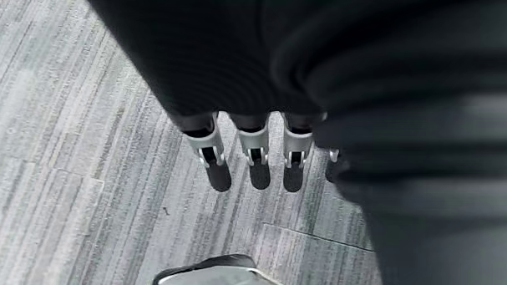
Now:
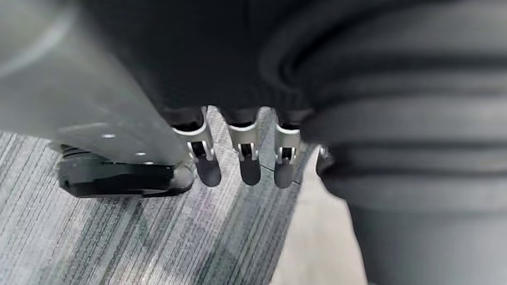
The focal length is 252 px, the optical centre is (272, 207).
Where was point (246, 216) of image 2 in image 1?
out of view
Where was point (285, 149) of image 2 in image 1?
on the gripper
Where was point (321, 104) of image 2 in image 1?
on the gripper
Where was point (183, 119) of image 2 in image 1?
on the gripper
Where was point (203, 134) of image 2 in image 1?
on the gripper
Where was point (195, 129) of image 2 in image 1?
on the gripper
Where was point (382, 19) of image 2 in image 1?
on the gripper
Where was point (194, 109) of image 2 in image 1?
on the gripper
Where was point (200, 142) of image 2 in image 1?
on the gripper
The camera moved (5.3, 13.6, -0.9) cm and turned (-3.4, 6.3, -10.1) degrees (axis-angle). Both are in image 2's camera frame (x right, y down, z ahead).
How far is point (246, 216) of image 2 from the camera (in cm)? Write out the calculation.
In image 1: out of view, so can't triangulate
Estimated depth ≈ 51.9 cm
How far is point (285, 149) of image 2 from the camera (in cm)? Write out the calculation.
In image 1: it moves with the camera, so can't triangulate
Estimated depth ≈ 16.2 cm
